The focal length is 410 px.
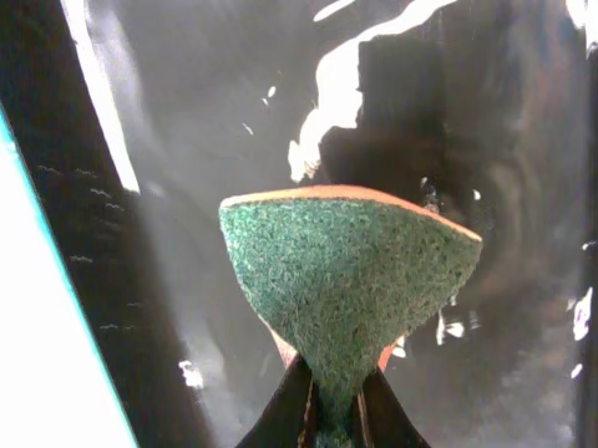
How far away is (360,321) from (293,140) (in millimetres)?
88

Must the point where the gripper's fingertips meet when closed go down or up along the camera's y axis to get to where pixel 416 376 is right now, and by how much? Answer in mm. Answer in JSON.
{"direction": "down", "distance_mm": 32}

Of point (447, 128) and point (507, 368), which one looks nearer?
point (447, 128)

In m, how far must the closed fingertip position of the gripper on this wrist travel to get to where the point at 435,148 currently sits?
0.085

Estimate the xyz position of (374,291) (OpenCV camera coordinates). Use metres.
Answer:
(0.015, 0.013, 0.078)

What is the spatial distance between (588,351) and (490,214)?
0.068 meters

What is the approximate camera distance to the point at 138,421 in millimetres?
169

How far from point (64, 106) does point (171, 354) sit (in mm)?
111

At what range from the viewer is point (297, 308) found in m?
0.081

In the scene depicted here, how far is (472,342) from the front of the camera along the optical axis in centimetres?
16.0

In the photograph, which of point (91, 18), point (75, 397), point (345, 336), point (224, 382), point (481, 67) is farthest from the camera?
point (75, 397)

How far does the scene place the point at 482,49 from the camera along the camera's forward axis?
125 millimetres

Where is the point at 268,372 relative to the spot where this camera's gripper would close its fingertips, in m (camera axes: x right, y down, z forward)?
(-0.022, 0.035, 0.095)

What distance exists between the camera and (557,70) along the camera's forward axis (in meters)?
0.121

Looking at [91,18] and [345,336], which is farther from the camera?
[91,18]

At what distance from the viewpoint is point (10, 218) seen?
19.1 cm

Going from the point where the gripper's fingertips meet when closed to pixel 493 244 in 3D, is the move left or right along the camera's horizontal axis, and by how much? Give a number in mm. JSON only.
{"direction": "right", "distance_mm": 65}

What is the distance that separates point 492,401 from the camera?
16.7 cm

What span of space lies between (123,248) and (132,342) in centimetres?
3.8

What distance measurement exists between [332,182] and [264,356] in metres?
0.088

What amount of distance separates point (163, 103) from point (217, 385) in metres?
0.130

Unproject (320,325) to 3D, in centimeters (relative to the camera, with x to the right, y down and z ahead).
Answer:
(0.4, 2.0, 7.9)

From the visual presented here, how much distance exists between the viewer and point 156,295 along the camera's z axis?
0.597 feet

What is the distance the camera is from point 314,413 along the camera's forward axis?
3.00 inches

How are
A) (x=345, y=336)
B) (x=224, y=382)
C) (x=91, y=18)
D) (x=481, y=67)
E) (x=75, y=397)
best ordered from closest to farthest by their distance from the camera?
(x=345, y=336)
(x=481, y=67)
(x=91, y=18)
(x=224, y=382)
(x=75, y=397)

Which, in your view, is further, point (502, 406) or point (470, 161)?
point (502, 406)

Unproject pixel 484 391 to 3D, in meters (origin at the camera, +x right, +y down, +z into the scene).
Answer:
(0.079, 0.072, 0.167)
